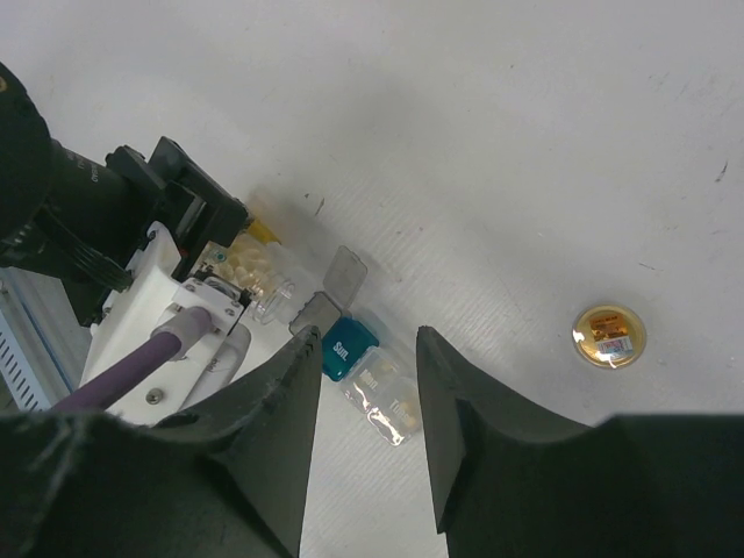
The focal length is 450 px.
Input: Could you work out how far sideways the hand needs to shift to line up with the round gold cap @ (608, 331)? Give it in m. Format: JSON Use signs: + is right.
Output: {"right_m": 0.137}
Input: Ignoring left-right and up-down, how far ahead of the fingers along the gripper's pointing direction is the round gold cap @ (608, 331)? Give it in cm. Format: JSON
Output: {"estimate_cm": 6.2}
